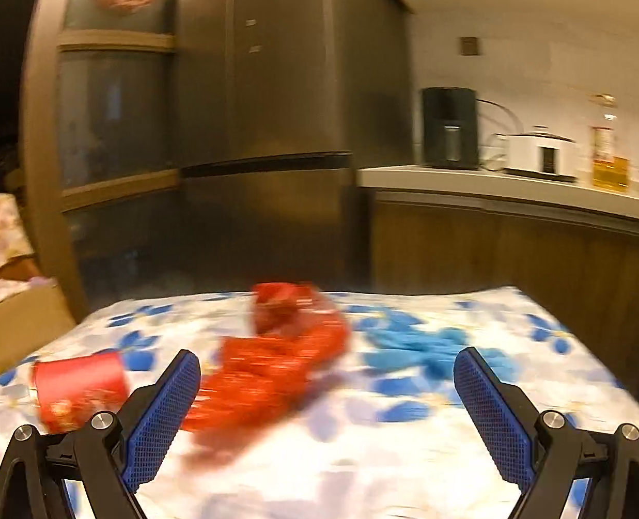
camera to the spot at pixel (269, 221) distance pls
(in cm) Number only.
Answer: 93.8
checking depth order, the spot at pixel (495, 30) or the spot at pixel (215, 486) nearer the camera?
Answer: spot at pixel (215, 486)
For this photo, is the spot at pixel (393, 447) or the spot at pixel (419, 478) closer to the camera?
Answer: spot at pixel (419, 478)
Find the distance between the spot at pixel (495, 30) and the spot at pixel (269, 221). (in cm) Number only.
Answer: 121.6
